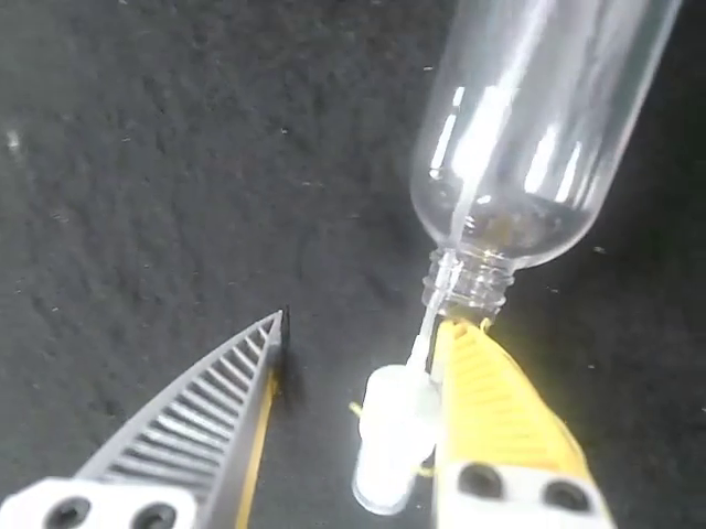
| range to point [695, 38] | 12.6 centimeters |
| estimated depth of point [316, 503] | 19.8 centimeters |
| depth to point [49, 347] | 28.8 centimeters |
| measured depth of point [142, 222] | 24.3 centimeters |
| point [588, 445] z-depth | 14.8 centimeters |
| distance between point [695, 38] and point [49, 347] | 32.2 centimeters |
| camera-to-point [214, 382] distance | 10.5 centimeters |
